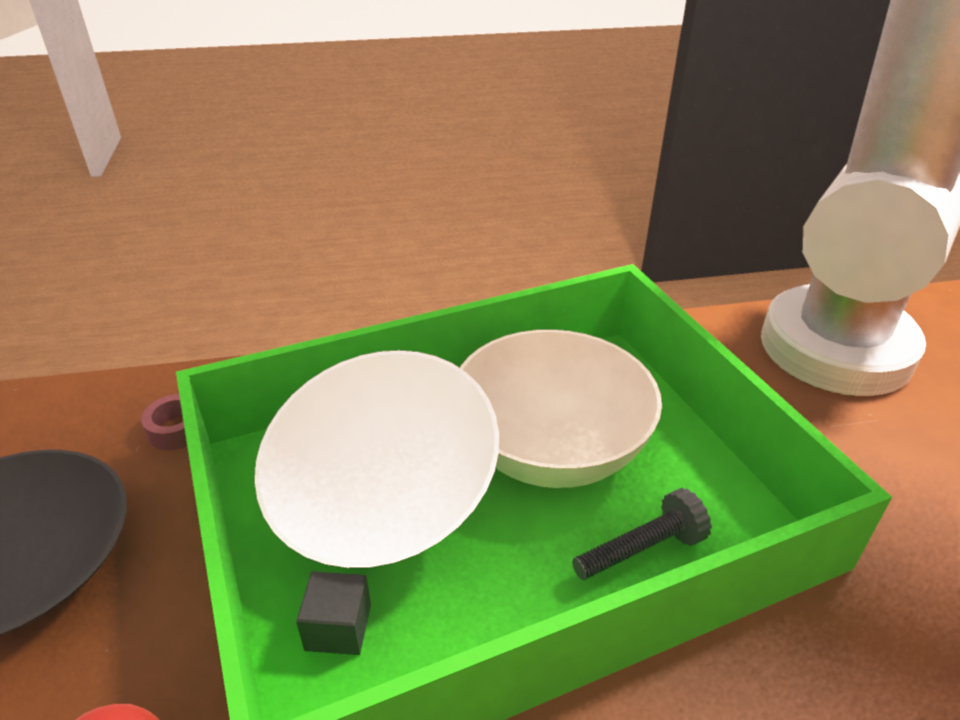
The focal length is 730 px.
Compare the depth of the cube near x=334, y=613 and point x=435, y=278; which is closer to the camera?
=> cube near x=334, y=613
Of the bowl near x=565, y=405 and the bolt near x=673, y=522, is the latter farther from the camera? Return a boolean.
=> false
Measured from the camera, is point x=856, y=104 farther than point x=523, y=705? Return a boolean.
=> true
Point x=242, y=424 vs point x=197, y=112, which is nearer the lens?
=> point x=242, y=424
Tell me how far into the scene point x=414, y=81 sits, measured from the camera. Give it in metres. No need to be exact.
=> 3.9
